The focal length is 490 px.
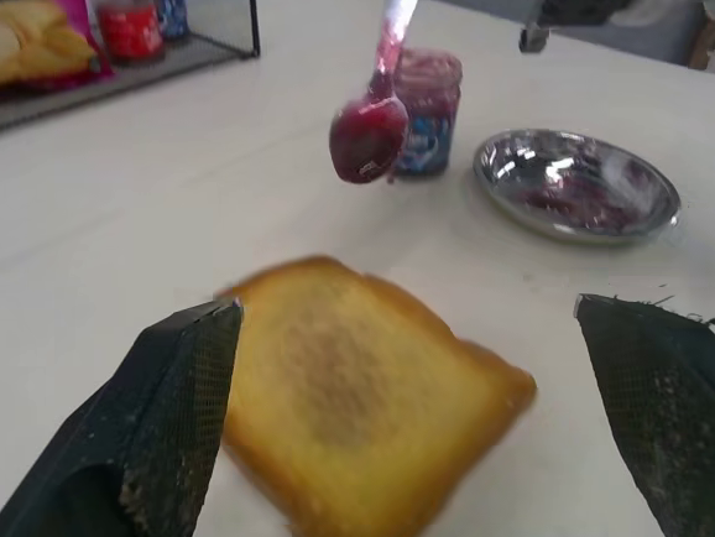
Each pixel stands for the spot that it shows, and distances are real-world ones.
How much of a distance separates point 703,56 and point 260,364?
35.71 inches

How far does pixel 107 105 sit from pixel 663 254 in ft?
1.508

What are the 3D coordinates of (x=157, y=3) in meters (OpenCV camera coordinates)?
(-0.212, -0.282, 0.523)

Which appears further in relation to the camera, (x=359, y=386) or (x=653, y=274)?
(x=653, y=274)

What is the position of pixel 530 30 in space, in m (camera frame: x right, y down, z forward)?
(0.090, -0.125, 0.254)

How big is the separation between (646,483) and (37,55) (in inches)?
19.68

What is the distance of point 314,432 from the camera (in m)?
0.185

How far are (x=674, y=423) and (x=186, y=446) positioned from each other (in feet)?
0.232

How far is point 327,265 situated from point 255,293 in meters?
0.041

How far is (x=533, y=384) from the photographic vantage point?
20.7cm

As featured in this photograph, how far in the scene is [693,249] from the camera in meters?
0.319

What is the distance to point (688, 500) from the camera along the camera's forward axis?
6.6 cm

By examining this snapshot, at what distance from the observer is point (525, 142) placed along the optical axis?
38.0 cm

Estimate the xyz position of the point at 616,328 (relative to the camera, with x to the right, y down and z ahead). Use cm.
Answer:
(4.4, 1.0, 8.2)

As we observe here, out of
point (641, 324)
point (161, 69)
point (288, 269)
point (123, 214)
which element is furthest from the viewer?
point (161, 69)

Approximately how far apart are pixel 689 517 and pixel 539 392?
17.2 cm

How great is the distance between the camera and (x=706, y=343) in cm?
6.8

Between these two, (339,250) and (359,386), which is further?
(339,250)

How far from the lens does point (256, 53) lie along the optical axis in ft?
1.787

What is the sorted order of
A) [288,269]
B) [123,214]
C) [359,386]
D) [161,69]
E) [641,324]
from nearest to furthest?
[641,324]
[359,386]
[288,269]
[123,214]
[161,69]

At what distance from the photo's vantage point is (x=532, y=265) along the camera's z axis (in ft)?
0.982

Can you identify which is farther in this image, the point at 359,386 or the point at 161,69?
the point at 161,69

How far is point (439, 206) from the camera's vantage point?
34.3 centimetres
